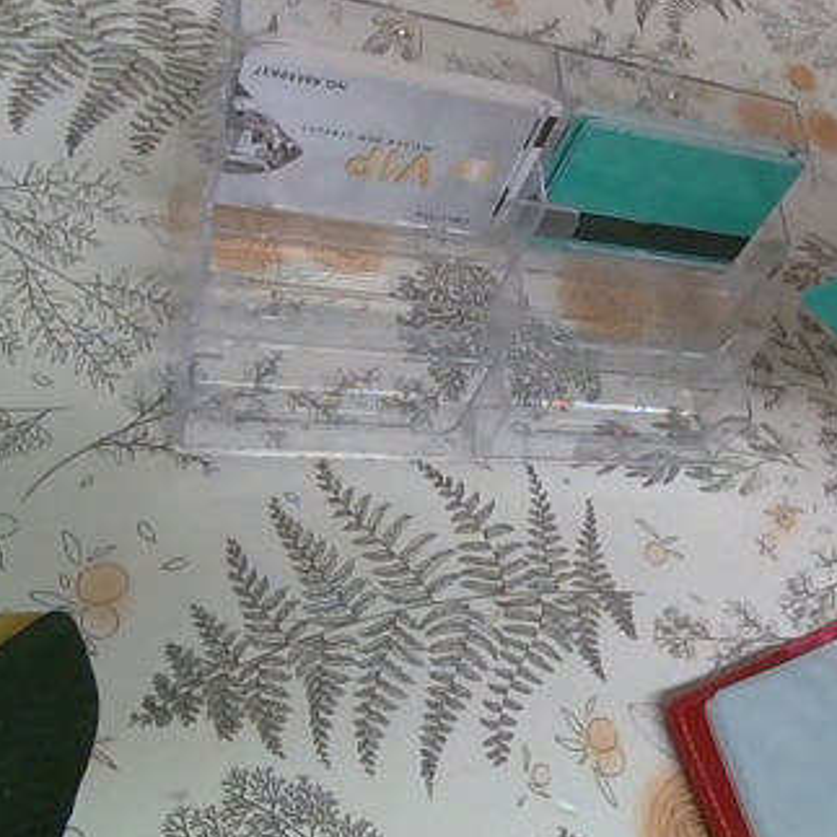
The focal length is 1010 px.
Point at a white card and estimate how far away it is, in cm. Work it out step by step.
Position in the image: (374, 146)
Endpoints: (230, 118), (530, 174)
Apparent span = sqrt((530 - 230)^2 + (174 - 118)^2) = 305 px
Real span: about 9.2 cm
Distance from the camera = focal length * real span / apparent span = 1010 * 9.2 / 305 = 30.5 cm
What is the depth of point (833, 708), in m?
0.345
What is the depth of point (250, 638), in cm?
28.2
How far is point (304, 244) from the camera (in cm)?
35.7
